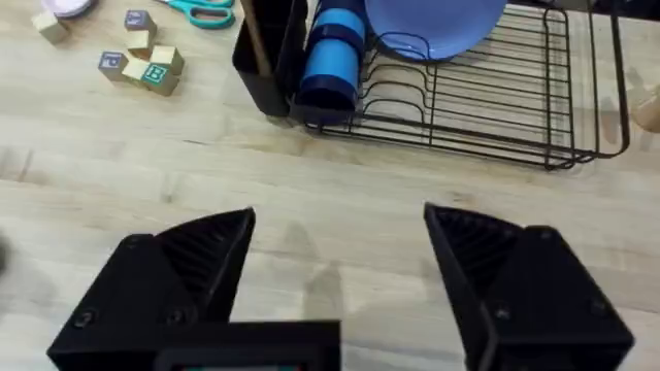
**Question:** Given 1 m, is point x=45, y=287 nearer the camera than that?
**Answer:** Yes

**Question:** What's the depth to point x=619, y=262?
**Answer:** Roughly 46.9 cm

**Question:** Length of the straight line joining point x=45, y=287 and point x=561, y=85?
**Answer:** Roughly 74.0 cm

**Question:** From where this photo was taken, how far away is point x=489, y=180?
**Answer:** Roughly 50.3 cm

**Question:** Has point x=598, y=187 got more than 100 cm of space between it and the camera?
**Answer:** No

